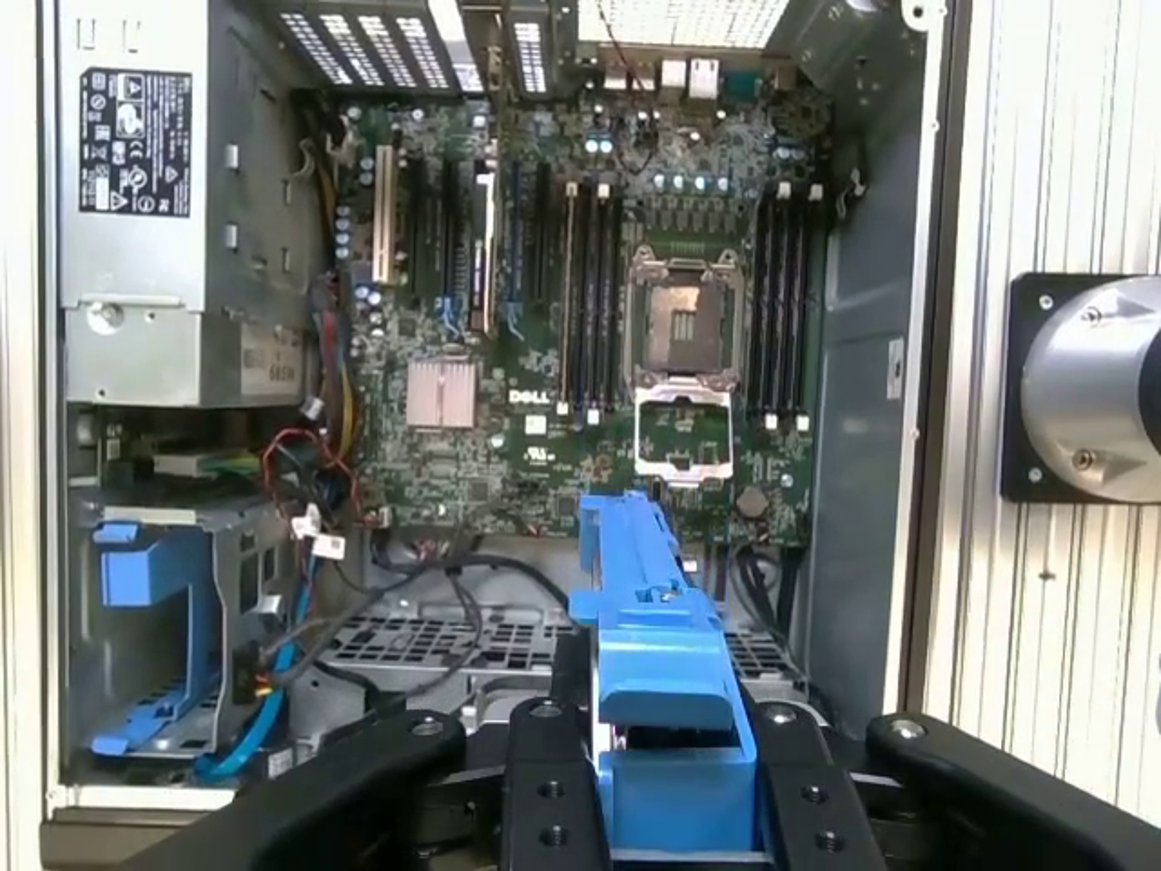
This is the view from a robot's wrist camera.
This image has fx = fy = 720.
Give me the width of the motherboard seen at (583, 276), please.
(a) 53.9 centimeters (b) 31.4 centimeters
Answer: (b) 31.4 centimeters
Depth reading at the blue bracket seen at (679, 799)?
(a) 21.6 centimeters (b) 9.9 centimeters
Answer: (b) 9.9 centimeters
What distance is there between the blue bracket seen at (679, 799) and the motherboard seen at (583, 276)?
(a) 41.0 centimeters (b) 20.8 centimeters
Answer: (a) 41.0 centimeters
